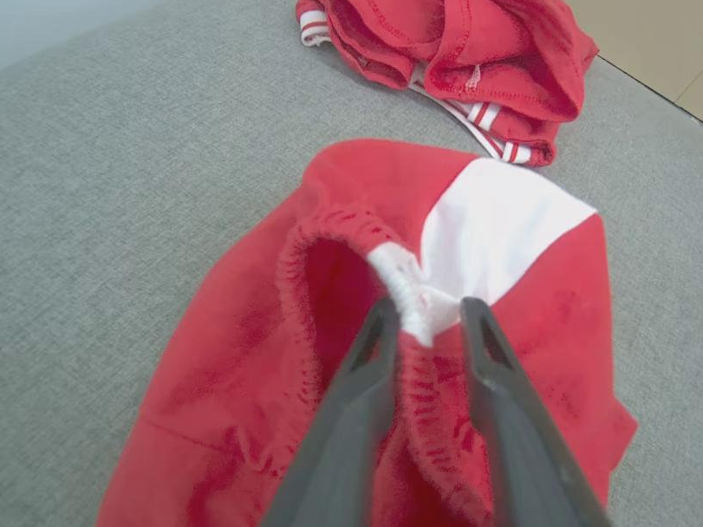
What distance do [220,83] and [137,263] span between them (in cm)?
11.6

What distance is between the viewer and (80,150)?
22.5cm

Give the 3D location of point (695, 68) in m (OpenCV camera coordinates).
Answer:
(0.852, -0.492, 0.926)

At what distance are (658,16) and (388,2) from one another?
42.16 inches

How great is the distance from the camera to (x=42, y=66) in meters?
0.226

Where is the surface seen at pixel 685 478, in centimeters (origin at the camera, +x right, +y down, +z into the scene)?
(16.6, 10.8, 18.6)

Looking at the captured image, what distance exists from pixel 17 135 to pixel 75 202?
0.045 metres

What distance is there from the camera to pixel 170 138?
236 mm

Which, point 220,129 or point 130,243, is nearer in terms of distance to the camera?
point 130,243

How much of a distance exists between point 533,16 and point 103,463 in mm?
302

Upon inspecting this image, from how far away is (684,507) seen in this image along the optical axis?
0.598 ft

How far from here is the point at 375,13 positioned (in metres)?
0.248

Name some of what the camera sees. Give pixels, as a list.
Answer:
- red-and-white garment (517, 254)

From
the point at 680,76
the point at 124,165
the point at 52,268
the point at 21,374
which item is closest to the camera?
the point at 21,374

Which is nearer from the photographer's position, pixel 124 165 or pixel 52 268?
pixel 52 268

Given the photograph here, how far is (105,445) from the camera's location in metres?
0.156

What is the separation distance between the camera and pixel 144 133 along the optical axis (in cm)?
23.4

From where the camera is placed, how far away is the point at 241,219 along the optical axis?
0.220 m
